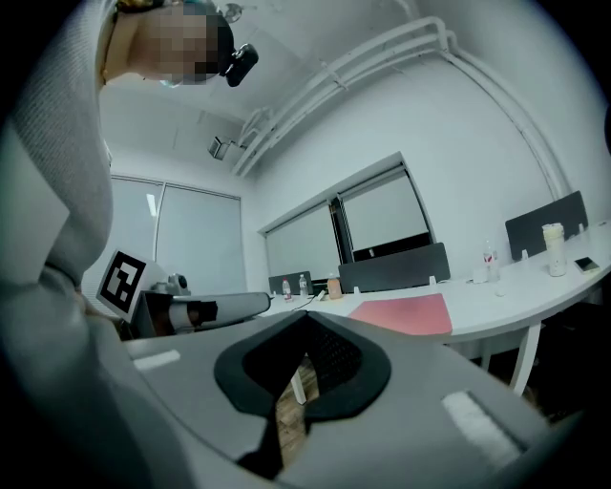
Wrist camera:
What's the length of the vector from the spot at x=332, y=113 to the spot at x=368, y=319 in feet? 6.7
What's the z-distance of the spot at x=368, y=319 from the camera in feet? 1.8
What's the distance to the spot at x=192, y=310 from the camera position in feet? 0.3
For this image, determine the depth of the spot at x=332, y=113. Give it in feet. 4.5
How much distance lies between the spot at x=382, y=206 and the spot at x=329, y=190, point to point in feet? 1.8
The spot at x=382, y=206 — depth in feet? 3.9
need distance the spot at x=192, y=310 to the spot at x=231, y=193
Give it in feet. 7.9
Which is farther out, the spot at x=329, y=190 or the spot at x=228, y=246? spot at x=228, y=246
